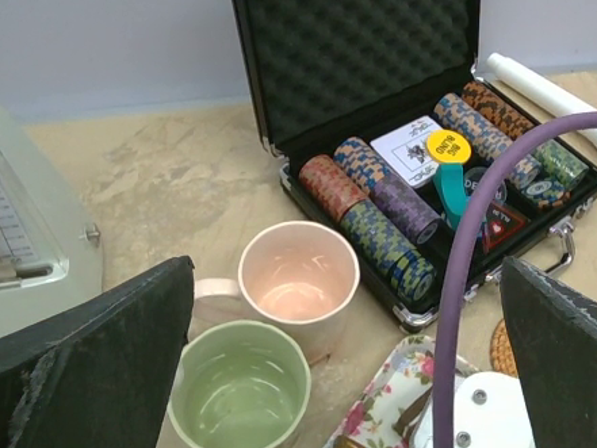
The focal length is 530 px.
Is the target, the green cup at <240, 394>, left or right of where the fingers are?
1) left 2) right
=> 1) left
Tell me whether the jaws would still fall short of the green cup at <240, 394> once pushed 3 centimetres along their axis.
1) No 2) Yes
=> 2) Yes
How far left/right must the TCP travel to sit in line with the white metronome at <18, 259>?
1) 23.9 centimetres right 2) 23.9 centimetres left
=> 2) 23.9 centimetres left
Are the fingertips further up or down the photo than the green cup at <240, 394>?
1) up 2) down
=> 1) up
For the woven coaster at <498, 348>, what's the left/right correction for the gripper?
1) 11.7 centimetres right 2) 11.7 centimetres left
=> 1) 11.7 centimetres right
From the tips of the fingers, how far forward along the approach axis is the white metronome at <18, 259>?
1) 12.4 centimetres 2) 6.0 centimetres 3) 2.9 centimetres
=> 1) 12.4 centimetres
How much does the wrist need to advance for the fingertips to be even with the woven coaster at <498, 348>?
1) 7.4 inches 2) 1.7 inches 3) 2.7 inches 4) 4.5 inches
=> 4) 4.5 inches
